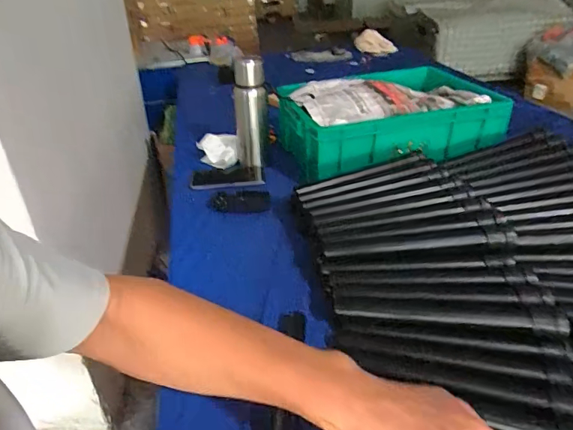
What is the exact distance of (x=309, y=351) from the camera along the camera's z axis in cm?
34.8

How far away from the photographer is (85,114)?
125.4cm

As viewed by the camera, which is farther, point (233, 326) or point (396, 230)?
point (396, 230)

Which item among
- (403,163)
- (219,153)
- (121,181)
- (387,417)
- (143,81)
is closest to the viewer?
(387,417)

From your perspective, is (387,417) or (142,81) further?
(142,81)

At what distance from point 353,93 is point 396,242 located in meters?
0.41

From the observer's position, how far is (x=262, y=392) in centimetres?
34.2

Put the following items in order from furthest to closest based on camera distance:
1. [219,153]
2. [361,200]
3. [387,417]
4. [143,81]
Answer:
[143,81] → [219,153] → [361,200] → [387,417]

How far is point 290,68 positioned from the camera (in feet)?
5.41

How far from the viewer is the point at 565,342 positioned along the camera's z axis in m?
0.52

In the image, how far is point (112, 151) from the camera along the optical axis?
1.38 metres

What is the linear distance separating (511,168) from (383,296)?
37.6cm

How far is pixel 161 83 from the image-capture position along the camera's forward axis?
1575 mm

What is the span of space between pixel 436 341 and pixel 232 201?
0.44 metres

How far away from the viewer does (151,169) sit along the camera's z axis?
1.48 m

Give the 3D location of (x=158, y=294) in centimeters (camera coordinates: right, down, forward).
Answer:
(-11.5, 7.1, 37.4)

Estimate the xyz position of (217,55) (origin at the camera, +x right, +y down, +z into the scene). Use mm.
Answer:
(-282, -645, 1678)

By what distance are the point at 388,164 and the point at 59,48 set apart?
95.5 centimetres

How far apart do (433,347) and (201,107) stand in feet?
3.65

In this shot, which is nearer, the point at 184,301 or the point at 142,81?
the point at 184,301

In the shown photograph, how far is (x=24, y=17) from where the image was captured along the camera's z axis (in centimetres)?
94.1

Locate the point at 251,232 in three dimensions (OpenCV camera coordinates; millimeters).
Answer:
(-66, 30, 779)

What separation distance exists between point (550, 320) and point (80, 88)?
50.48 inches
